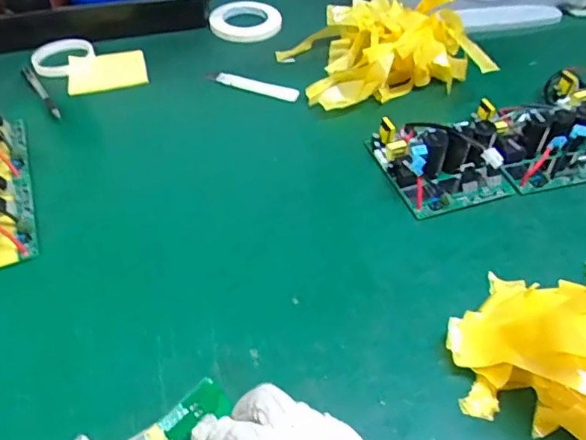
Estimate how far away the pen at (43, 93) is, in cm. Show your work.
Edges: (24, 67), (60, 119)
True span across the view ≈ 8.7 cm
Span in the image = √((60 - 24)² + (119 - 67)²) = 63 px
Focal length ≈ 520 px
Depth = focal length × true span / span in the image = 520 × 8.7 / 63 = 71.8 cm
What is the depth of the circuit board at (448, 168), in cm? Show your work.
Edges: (366, 143), (514, 193)
True span across the view ≈ 17.7 cm
Span in the image = √((514 - 366)² + (193 - 143)²) = 156 px
Depth = focal length × true span / span in the image = 520 × 17.7 / 156 = 59.0 cm
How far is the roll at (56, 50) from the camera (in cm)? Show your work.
Edges: (32, 67), (93, 47)
True span across the view ≈ 9.5 cm
Span in the image = √((93 - 32)² + (67 - 47)²) = 64 px
Depth = focal length × true span / span in the image = 520 × 9.5 / 64 = 77.2 cm
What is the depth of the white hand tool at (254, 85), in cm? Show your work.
Edges: (211, 75), (298, 97)
True span across the view ≈ 12.5 cm
Span in the image = √((298 - 211)² + (97 - 75)²) = 90 px
Depth = focal length × true span / span in the image = 520 × 12.5 / 90 = 72.2 cm
